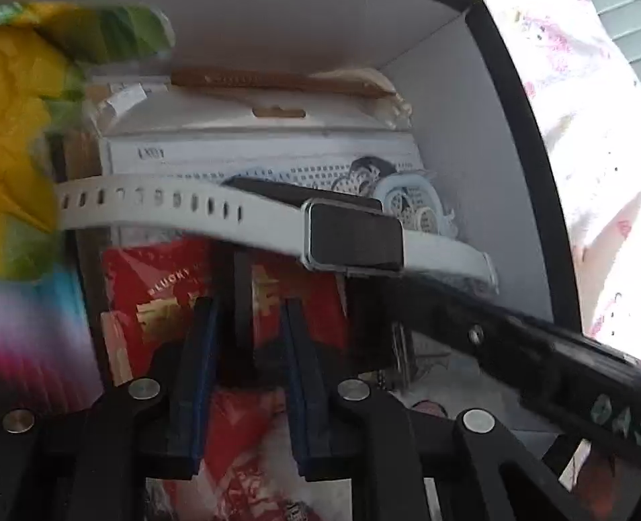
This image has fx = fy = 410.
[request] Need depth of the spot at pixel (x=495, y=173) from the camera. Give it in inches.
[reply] 7.5 in
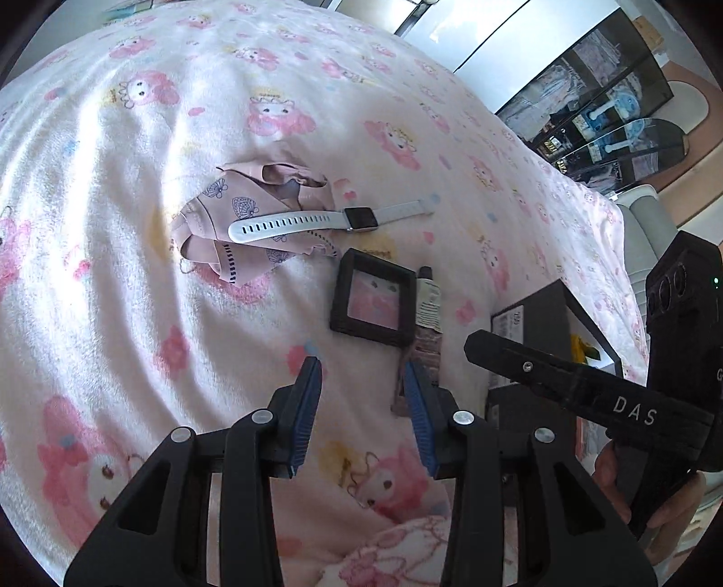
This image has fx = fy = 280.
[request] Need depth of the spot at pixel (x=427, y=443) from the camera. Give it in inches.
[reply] 2.9 in
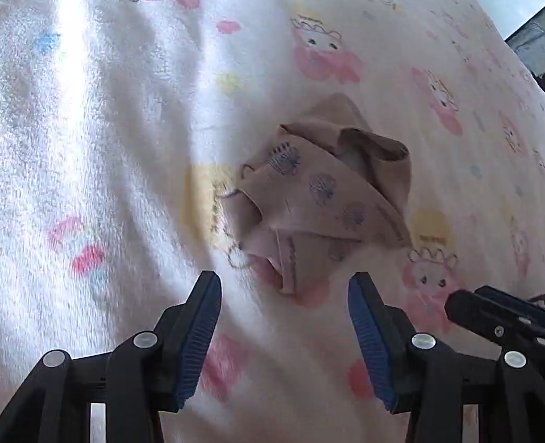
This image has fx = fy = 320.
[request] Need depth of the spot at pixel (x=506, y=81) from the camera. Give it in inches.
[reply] 20.7 in
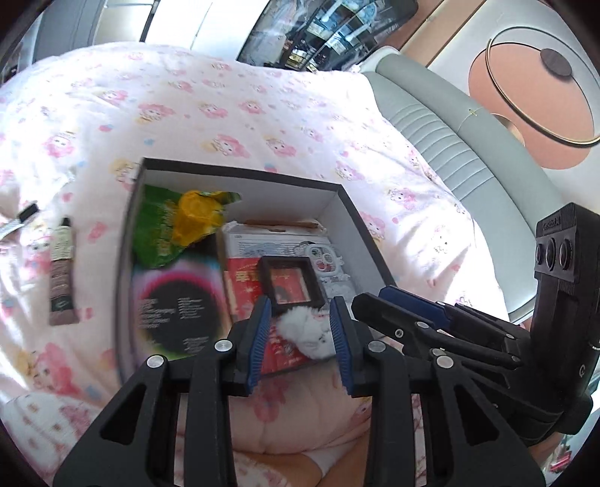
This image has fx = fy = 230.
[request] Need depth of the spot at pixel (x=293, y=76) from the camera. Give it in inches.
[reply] 38.0 in
